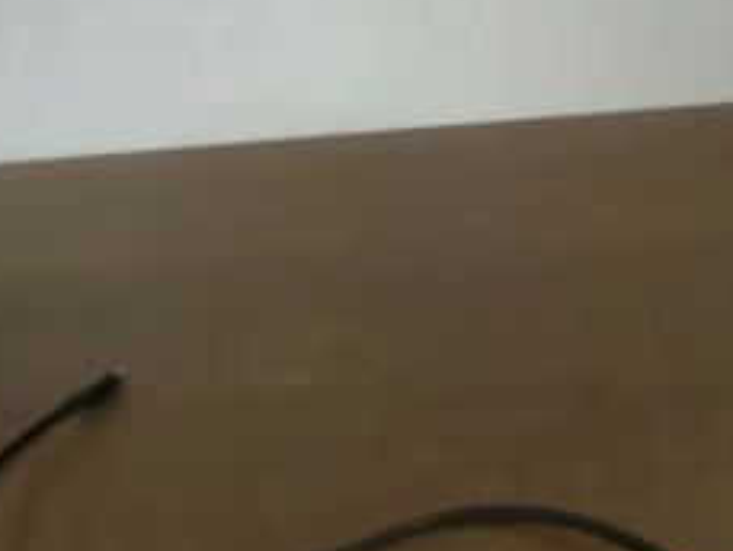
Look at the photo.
I want to know how far point (340,219) is from point (376,382). Report lengths in mm. Answer in JSON.
=> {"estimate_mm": 150}
Work out how far point (376,382) is from the camera's viewpoint. Report lengths in mm. Answer in JSON.
=> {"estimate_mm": 421}
Which is closer: point (248,107), point (680,443)? Answer in JSON.
=> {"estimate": "point (680,443)"}
between point (718,459) and point (577,222) which is further from camera
Answer in JSON.
=> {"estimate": "point (577,222)"}
How much more distant than point (536,482) is point (340,219) (mm)? Answer in JSON.
=> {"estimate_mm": 198}
